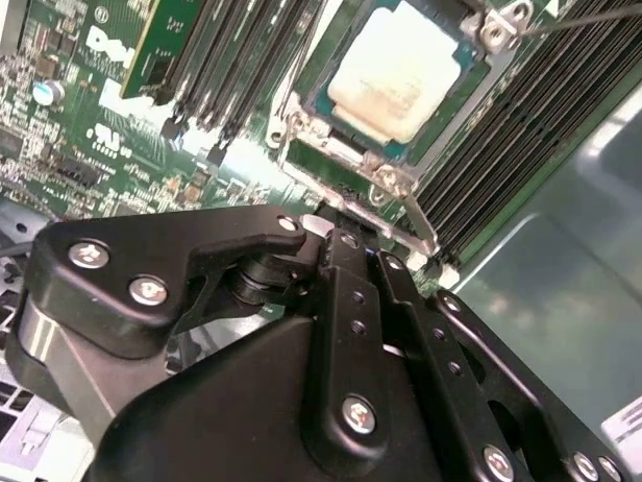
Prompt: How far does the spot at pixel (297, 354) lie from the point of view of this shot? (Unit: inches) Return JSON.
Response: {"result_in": 3.1}

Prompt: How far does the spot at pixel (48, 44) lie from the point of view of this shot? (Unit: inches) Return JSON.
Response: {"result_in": 6.4}

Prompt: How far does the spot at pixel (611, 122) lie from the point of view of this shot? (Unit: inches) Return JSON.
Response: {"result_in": 7.1}

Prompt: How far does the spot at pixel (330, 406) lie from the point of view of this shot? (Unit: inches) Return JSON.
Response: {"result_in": 2.4}

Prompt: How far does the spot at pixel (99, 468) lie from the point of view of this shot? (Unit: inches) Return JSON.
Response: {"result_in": 1.9}

